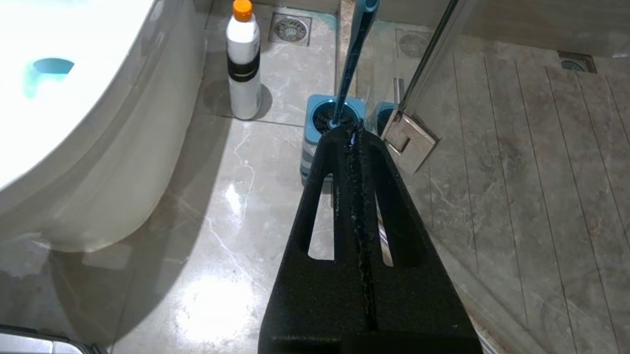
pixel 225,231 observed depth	75.9 centimeters
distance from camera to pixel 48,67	61.9 centimeters
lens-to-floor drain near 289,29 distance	100.5 centimeters
